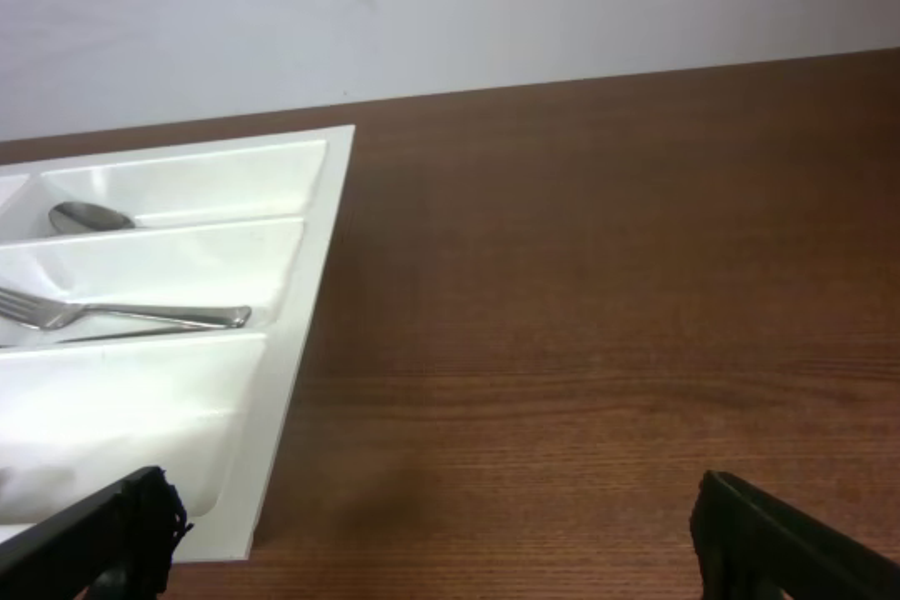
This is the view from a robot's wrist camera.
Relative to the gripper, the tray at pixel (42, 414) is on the left.
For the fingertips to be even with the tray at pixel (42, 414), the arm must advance 0.196 m.
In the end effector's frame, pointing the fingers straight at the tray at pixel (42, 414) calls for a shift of 0.240 m to the left and 0.130 m down.
